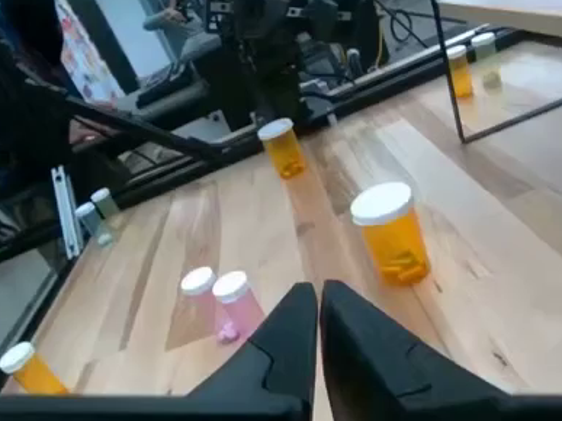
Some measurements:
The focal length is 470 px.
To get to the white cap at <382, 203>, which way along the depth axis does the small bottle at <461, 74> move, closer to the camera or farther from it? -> Closer
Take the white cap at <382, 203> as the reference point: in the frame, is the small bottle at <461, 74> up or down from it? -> Up
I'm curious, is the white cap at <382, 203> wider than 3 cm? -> Yes
